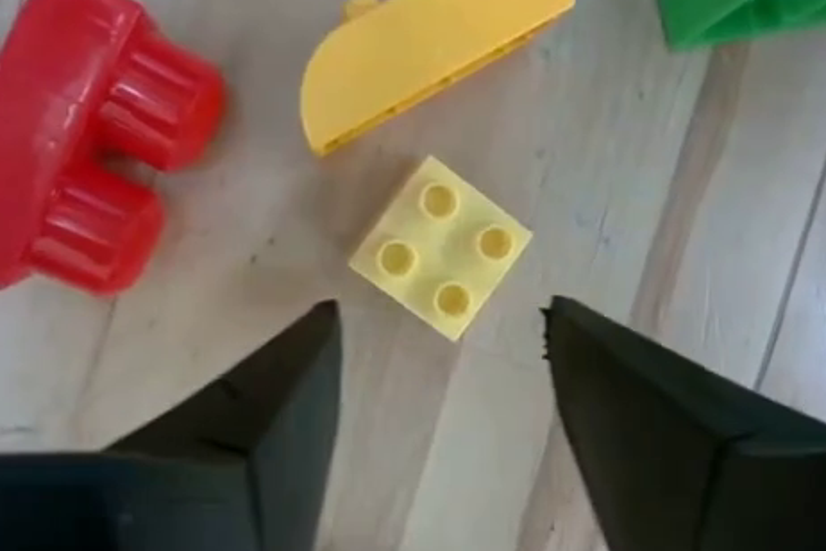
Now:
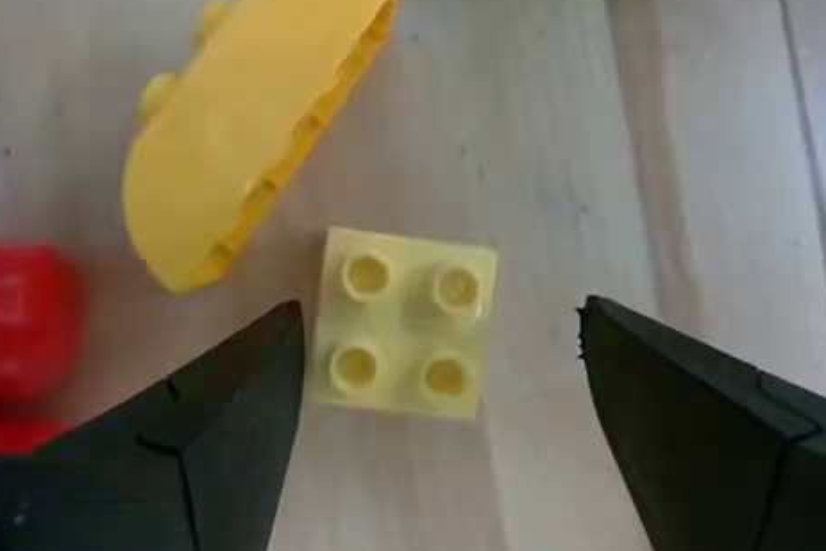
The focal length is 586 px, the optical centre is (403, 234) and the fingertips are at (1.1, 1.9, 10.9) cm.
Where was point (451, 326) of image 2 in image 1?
[475, 267]
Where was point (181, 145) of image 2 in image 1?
[359, 52]
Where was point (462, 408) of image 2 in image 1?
[450, 328]
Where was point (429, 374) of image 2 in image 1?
[442, 292]
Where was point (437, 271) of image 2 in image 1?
[486, 224]
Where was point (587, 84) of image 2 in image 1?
[653, 150]
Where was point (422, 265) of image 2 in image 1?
[479, 215]
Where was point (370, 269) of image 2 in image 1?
[443, 198]
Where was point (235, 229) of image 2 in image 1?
[352, 129]
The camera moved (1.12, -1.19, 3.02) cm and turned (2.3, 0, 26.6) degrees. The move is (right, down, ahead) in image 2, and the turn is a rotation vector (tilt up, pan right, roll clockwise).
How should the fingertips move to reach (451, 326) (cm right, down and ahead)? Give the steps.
Same point in image 1: (475, 267)
Lens distortion: small
Without the rotation = (475, 267) rotated by (-2.3, 0, -26.6) degrees = (488, 254)
Parallax in y = 254 - 326 = -72 px
Pixels from centre = 254 - 234 = 20 px
Depth = (focal length · move down - pixels from centre · move ahead) / parallax = (586 · (-1.19) - 20 · 3.02) / (-72) = (-697.34 - 60.4) / (-72) = -757.74 / (-72) = 10.5 cm
Right of the camera = (x - centre x) · depth / focal length = (451 - 403) · 10.5 / 586 = 0.9 cm
Down from the camera = (y - centre y) · depth / focal length = (326 - 234) · 10.5 / 586 = 1.6 cm
Offset = (right, down, depth) - fingertips = (0.9, 1.6, 10.5) - (1.1, 1.9, 10.9) = (-0.2, -0.3, -0.4) cm
Between the fingers? yes
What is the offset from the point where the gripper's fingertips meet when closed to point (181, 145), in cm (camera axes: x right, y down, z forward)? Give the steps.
Same point in image 1: (359, 52)
Lens distortion: small
Without the rotation = (359, 52) rotated by (-2.3, 0, -26.6) degrees = (289, 115)
Parallax in x = 289 - 181 = 108 px
Pixels from centre = 289 - 403 = -114 px
Depth = (focal length · move right - pixels from centre · move ahead) / parallax = (586 · 1.12 - (-114) · 3.02) / 108 = (656.32 - (-344.28)) / 108 = 1000.6 / 108 = 9.3 cm
Right of the camera = (x - centre x) · depth / focal length = (181 - 403) · 9.3 / 586 = -3.5 cm
Down from the camera = (y - centre y) · depth / focal length = (145 - 234) · 9.3 / 586 = -1.4 cm
Offset = (right, down, depth) - fingertips = (-3.5, -1.4, 9.3) - (1.1, 1.9, 10.9) = (-4.6, -3.3, -1.6) cm
Between the fingers? no
